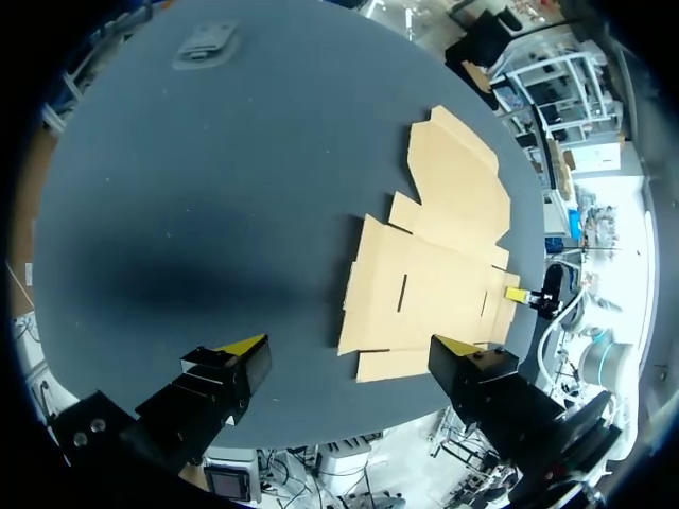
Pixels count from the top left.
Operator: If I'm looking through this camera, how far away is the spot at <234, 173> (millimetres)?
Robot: 171 mm
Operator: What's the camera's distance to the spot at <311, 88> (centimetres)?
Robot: 19.7 cm
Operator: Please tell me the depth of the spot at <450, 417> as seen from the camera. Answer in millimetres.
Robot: 1355 mm
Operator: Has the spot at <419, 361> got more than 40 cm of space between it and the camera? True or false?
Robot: False
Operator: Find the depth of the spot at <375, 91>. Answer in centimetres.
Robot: 23.6 cm
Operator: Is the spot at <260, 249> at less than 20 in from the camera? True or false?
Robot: True
